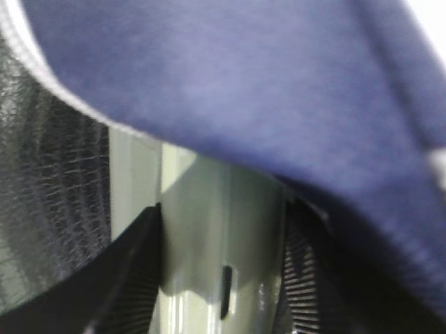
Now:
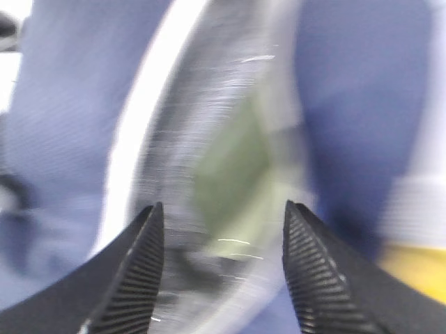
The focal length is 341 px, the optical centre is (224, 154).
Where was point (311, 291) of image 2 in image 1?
on the gripper
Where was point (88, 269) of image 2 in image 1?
on the gripper
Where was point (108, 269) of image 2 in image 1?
on the gripper
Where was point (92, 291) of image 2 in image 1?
on the gripper
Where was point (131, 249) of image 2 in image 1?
on the gripper
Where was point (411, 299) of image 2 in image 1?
on the gripper
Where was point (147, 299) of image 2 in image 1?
on the gripper
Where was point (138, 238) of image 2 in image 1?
on the gripper
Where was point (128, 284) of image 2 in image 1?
on the gripper
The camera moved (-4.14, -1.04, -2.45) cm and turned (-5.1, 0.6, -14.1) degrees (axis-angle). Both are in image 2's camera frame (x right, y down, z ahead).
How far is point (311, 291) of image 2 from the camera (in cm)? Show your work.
In image 1: it moves with the camera, so can't triangulate
Estimated depth ≈ 9.0 cm
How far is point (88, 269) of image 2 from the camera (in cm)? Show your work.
In image 1: it moves with the camera, so can't triangulate
Estimated depth ≈ 7.8 cm
